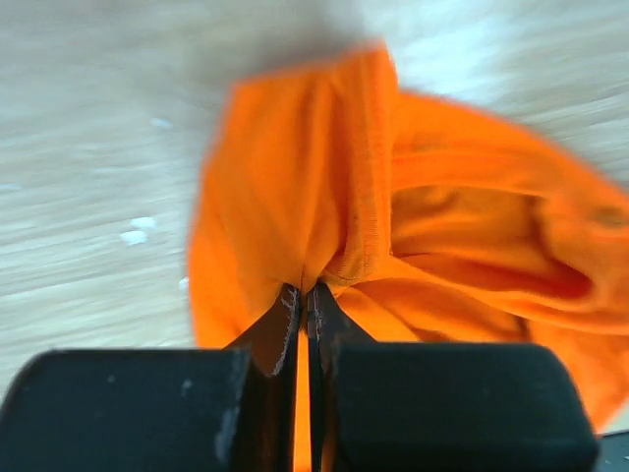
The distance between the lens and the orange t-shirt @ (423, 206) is 19.6 centimeters.
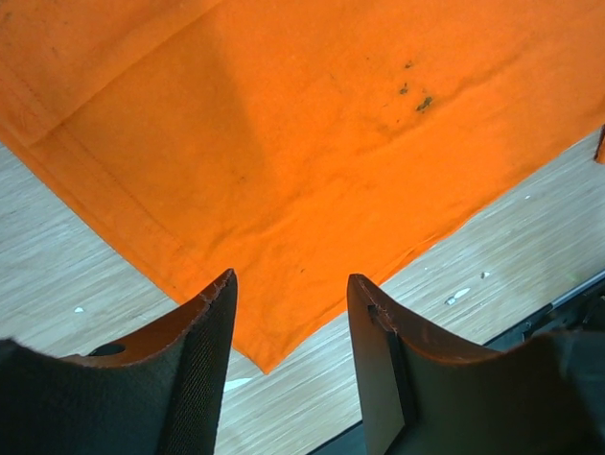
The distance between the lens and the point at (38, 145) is 18.5 centimeters.
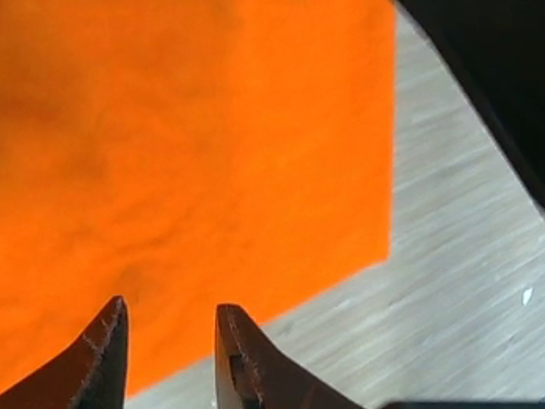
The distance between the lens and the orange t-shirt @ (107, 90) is 18.4 centimeters.
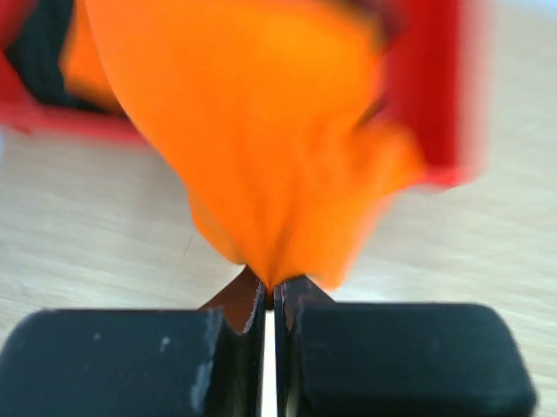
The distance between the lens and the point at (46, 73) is 27.6 centimeters.
